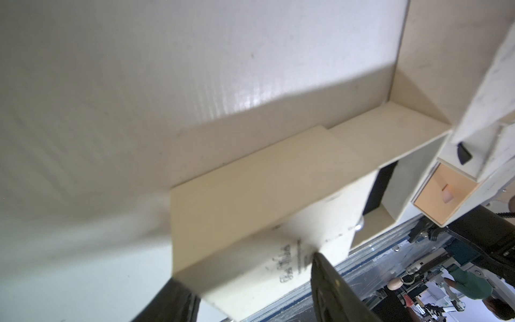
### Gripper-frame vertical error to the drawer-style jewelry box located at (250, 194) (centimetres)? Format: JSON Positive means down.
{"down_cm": -4.6}

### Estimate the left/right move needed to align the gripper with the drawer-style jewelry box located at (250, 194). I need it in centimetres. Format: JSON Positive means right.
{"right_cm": -0.2}

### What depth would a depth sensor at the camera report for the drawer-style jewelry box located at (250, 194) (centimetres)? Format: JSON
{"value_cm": 6.7}

